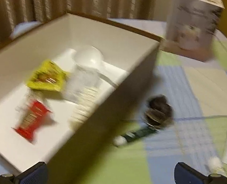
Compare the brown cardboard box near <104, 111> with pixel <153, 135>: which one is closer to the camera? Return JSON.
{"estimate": "brown cardboard box near <104, 111>"}
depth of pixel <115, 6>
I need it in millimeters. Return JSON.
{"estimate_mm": 1531}
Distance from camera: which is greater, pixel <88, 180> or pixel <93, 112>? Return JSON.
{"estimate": "pixel <88, 180>"}
